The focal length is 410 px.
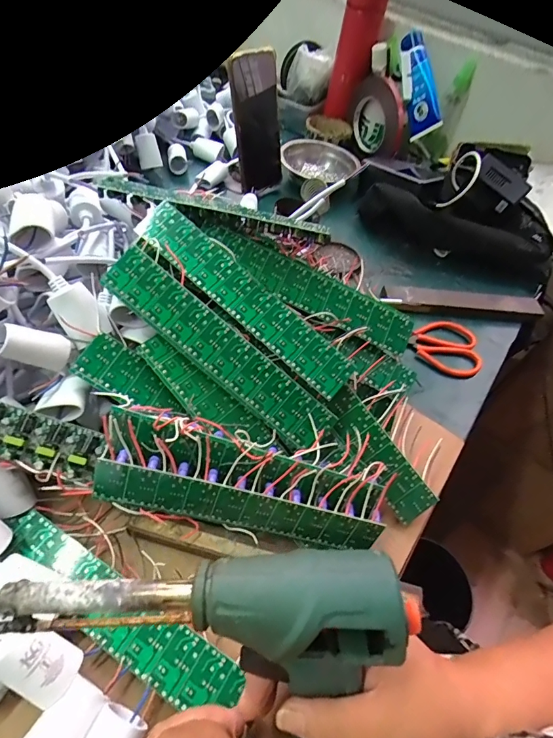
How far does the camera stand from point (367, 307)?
0.36m

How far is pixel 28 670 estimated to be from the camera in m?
0.21

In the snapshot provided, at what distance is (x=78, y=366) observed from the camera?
0.963 feet

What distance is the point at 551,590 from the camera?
0.99 m

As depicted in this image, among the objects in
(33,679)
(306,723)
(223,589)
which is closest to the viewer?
(223,589)

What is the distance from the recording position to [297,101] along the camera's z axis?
2.395ft

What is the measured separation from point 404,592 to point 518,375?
60.7 cm

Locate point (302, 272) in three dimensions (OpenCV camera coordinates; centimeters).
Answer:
(2.3, -8.4, 35.6)

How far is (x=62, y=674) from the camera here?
22.5 cm

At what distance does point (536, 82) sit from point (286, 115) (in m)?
0.39

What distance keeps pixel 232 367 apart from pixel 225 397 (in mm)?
26

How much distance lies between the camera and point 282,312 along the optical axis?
1.060 ft

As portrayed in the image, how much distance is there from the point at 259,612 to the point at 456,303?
17.62 inches

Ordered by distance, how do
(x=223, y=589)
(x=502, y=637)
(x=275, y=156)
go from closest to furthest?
(x=223, y=589) → (x=275, y=156) → (x=502, y=637)

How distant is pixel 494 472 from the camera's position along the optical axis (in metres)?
0.96

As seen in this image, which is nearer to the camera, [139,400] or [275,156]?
[139,400]

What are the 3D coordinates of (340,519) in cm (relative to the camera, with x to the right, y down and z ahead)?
(4.6, 10.9, 29.6)

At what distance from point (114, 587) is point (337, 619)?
0.10 m

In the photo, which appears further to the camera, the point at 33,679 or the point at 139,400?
the point at 139,400

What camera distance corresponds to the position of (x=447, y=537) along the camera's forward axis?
3.542ft

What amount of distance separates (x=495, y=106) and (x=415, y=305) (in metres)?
0.52

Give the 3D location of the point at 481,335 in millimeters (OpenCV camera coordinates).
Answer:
(245, -39, 486)

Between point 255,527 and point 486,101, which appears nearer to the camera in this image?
point 255,527
